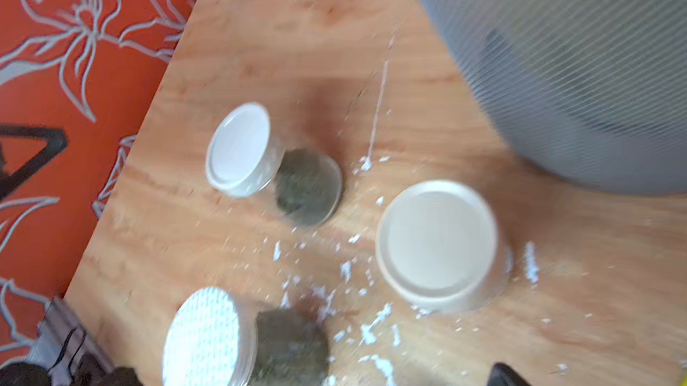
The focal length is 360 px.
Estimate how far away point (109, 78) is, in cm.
75.4
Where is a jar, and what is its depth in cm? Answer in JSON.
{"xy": [260, 162], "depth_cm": 31.4}
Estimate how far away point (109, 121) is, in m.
0.766
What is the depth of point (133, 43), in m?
0.782
